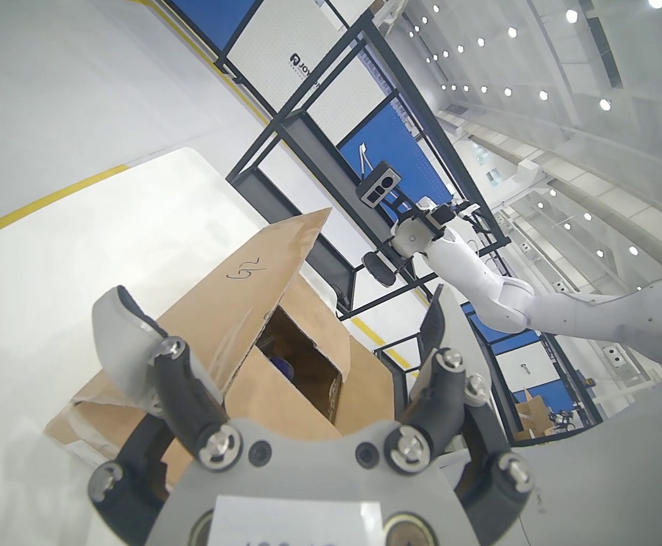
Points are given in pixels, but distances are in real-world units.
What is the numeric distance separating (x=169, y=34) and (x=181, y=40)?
112 millimetres

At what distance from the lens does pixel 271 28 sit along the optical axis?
7.100ft

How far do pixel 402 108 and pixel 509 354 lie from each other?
4106 mm

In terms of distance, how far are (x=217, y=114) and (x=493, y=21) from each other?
186.56 inches

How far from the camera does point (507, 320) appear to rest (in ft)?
1.75

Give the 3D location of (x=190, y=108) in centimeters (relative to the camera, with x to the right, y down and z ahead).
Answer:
(-102.9, -121.5, 174.6)

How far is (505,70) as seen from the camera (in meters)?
4.27

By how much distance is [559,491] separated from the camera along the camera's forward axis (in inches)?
14.57

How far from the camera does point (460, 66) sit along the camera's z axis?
4662 mm

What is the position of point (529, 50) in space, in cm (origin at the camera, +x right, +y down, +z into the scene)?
(304.1, -338.9, 365.3)

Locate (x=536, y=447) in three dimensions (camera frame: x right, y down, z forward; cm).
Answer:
(40.7, 34.5, 47.8)

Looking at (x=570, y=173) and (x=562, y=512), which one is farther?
(x=570, y=173)

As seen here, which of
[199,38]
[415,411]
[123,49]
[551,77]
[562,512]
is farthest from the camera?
[551,77]

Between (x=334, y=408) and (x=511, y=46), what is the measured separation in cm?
590.7

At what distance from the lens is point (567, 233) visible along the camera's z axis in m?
4.59

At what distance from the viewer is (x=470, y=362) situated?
91 millimetres

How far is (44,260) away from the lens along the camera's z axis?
0.27 meters

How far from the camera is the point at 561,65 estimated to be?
133.41 inches

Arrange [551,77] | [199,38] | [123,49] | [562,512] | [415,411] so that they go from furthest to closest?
[551,77] → [199,38] → [123,49] → [562,512] → [415,411]

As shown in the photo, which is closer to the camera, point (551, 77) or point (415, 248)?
point (415, 248)

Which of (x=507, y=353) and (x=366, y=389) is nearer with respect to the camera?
(x=366, y=389)

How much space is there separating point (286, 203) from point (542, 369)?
16.050ft

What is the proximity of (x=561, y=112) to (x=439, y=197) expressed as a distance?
3.33 metres
